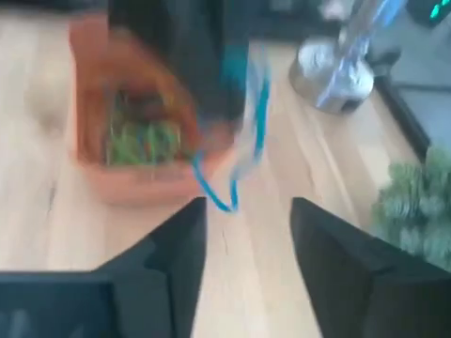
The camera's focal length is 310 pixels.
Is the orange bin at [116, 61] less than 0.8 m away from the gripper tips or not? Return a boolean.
true
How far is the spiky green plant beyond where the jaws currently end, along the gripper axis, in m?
0.124 m
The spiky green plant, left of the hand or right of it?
right
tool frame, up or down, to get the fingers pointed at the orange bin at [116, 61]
up
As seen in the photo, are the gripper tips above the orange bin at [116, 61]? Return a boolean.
false
